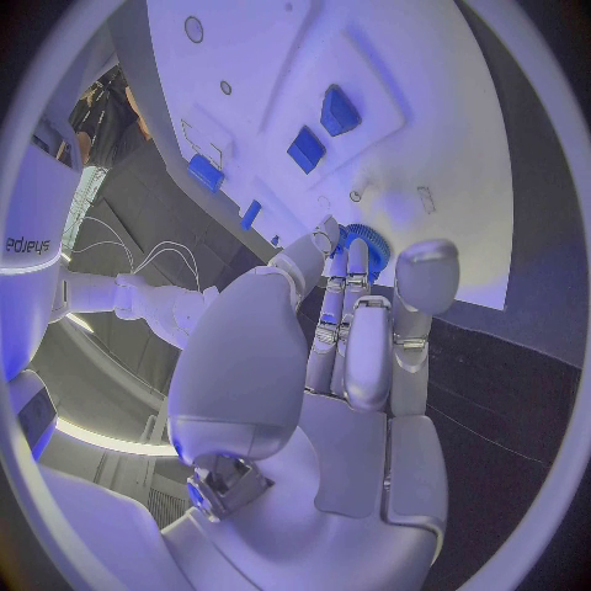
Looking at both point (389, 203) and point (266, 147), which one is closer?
point (389, 203)

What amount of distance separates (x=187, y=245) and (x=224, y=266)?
337mm

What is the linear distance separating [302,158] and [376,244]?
90mm

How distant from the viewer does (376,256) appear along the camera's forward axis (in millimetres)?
155

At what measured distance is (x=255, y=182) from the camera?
21.2 centimetres

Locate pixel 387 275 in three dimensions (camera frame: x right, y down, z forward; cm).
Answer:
(10.9, -2.1, 18.7)

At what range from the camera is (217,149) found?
0.16 metres

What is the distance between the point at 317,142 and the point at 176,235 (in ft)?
4.73

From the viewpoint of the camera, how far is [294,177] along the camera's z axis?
157mm

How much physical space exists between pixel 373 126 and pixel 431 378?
70.6 centimetres

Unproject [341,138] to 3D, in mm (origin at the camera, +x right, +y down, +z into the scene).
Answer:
(29, -85, 90)

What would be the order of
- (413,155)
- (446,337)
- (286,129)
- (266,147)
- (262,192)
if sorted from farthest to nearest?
(446,337) → (262,192) → (266,147) → (286,129) → (413,155)

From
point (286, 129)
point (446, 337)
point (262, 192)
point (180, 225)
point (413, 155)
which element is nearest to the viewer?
point (413, 155)

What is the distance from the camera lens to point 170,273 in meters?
1.04

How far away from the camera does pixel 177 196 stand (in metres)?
1.08

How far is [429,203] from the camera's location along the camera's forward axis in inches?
3.58

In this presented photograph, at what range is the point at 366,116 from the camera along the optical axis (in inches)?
2.71

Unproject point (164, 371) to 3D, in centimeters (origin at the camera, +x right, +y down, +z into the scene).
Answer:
(-106.7, 47.5, 102.7)

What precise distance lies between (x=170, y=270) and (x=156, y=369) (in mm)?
649

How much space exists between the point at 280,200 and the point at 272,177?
0.03 meters

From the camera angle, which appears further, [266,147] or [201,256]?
[201,256]

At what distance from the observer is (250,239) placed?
562 millimetres

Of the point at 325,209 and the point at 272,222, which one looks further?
the point at 272,222
